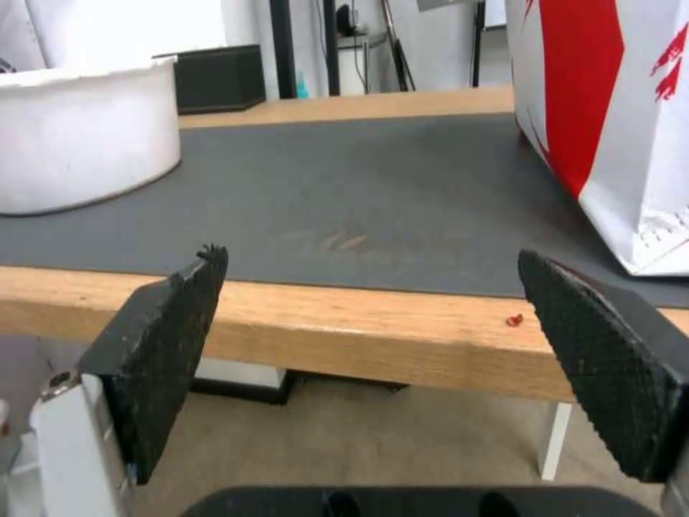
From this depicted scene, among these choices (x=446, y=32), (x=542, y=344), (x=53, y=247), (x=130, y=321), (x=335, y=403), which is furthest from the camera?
(x=446, y=32)

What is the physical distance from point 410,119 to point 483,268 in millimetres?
358

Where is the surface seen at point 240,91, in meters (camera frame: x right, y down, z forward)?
(-0.221, -0.260, 0.741)

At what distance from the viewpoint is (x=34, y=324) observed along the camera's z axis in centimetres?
25.5

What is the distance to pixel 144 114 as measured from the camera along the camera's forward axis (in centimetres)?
35.8

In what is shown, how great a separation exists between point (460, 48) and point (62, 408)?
302.9 cm

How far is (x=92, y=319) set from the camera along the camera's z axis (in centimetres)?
23.7

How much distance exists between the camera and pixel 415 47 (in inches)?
108.12

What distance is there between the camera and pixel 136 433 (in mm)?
73

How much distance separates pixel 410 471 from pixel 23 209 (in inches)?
38.21

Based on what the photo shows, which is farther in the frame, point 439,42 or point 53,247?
point 439,42

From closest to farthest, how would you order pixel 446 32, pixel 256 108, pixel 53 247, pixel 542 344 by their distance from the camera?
pixel 542 344
pixel 53 247
pixel 256 108
pixel 446 32

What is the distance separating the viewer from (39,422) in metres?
0.062

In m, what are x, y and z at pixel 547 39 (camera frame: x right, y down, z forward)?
(0.133, -0.106, 0.229)

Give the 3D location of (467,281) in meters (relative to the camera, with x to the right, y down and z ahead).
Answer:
(0.074, 0.012, 0.210)

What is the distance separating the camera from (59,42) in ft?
3.032

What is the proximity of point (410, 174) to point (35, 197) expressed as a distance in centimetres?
36.3

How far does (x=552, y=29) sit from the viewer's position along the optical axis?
221 mm

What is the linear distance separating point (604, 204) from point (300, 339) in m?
0.184

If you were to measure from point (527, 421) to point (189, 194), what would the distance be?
1.112 meters

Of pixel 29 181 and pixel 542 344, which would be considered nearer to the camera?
pixel 542 344

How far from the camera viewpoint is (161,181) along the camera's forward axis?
41.1 centimetres

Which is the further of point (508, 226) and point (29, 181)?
point (29, 181)
